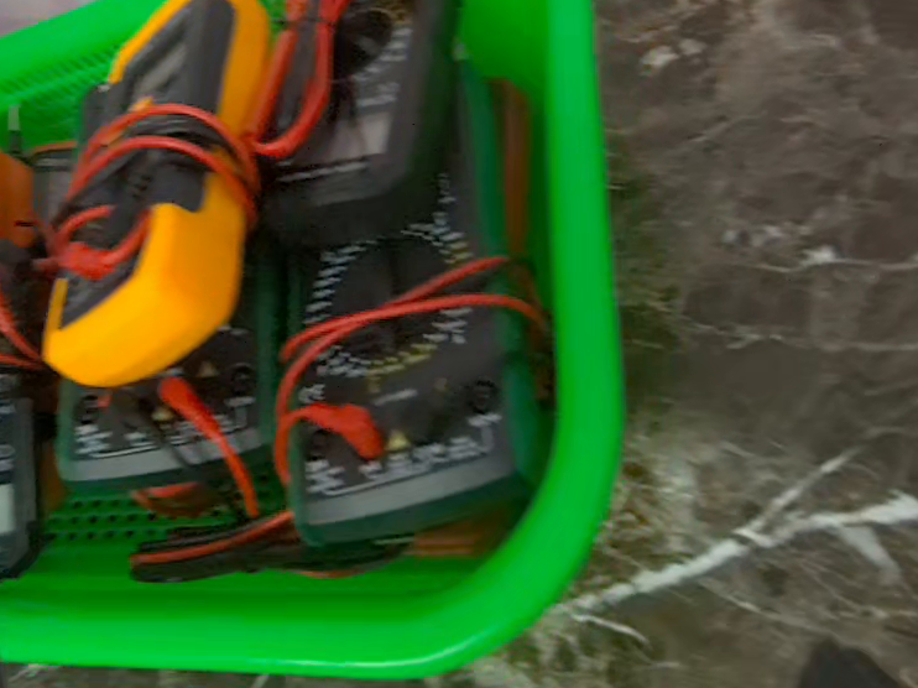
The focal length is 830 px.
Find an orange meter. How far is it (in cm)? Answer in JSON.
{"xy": [161, 199], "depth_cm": 25.0}
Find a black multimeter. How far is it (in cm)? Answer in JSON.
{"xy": [442, 374], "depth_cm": 25.7}
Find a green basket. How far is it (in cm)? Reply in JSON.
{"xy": [417, 616], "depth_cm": 22.1}
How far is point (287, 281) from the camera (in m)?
0.315
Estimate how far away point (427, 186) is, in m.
0.290
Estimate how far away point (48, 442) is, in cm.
32.4
